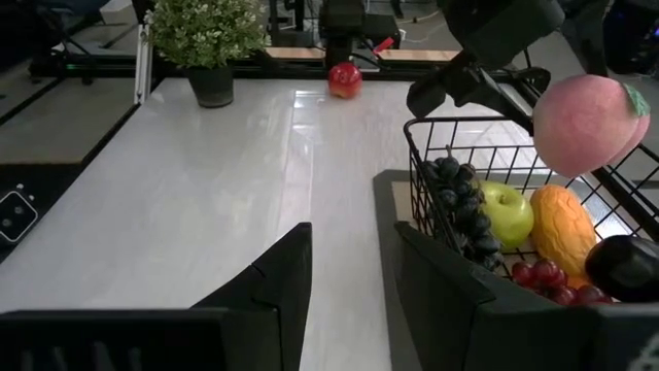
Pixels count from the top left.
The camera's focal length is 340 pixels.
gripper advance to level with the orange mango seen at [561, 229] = 189 mm
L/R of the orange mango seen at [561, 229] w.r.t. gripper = right
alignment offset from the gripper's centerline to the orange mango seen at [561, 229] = right by 210 mm; down by 96 mm
